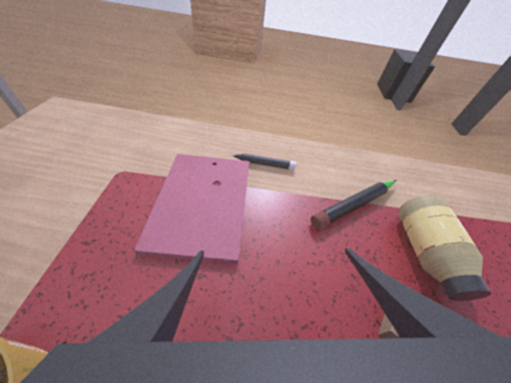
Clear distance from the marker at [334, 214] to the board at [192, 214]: 3 inches
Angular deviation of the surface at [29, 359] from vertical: 1 deg
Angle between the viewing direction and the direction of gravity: 41 deg
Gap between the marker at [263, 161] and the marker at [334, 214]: 3 inches
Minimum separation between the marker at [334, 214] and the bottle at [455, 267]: 1 inch
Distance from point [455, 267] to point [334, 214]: 4 inches
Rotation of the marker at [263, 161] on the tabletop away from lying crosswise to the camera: 8 deg
